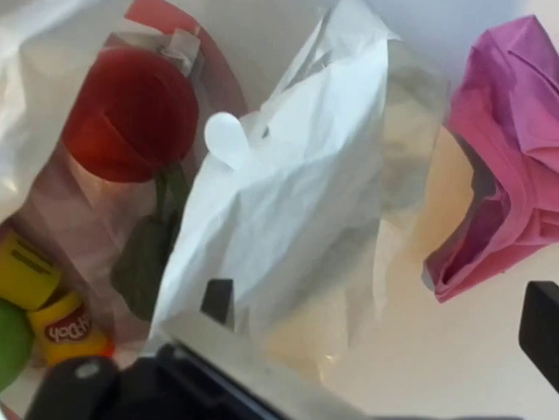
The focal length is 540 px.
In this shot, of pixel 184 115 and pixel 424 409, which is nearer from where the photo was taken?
pixel 184 115

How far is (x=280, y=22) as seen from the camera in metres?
0.36

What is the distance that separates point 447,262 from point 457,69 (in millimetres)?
141

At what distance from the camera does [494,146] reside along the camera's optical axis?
35.0 cm

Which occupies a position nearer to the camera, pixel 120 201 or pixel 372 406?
pixel 120 201

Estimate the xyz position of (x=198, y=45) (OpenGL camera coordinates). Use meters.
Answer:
(-0.052, 0.106, -0.350)

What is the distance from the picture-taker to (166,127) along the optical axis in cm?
31.3

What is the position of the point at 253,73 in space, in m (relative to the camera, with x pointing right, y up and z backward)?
(-0.018, 0.093, -0.371)

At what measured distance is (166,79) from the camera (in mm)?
305

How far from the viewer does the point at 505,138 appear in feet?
1.15

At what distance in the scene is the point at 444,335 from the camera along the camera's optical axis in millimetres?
476

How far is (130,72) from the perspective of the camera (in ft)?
0.97

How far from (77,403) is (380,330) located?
40.1cm

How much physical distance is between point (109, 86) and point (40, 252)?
146mm

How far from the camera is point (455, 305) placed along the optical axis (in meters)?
0.46

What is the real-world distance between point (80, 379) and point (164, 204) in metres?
0.26

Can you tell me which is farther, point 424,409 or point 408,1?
point 424,409

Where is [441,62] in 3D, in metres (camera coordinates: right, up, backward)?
(0.114, 0.103, -0.382)

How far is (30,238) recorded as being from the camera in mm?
373

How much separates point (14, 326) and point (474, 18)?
376 mm

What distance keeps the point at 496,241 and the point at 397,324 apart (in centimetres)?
12.7
